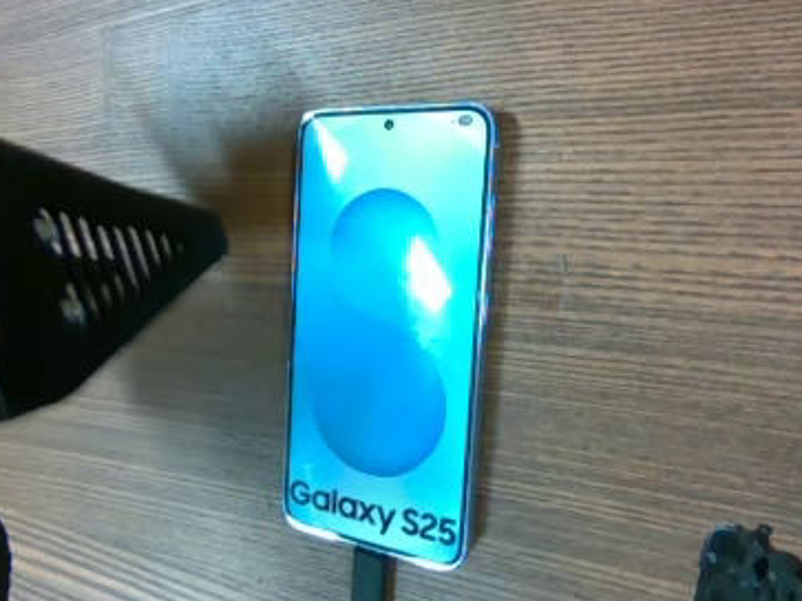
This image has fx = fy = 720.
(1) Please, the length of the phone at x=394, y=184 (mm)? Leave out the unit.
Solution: 144
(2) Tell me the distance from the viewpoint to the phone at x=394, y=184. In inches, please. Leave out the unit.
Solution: 9.0
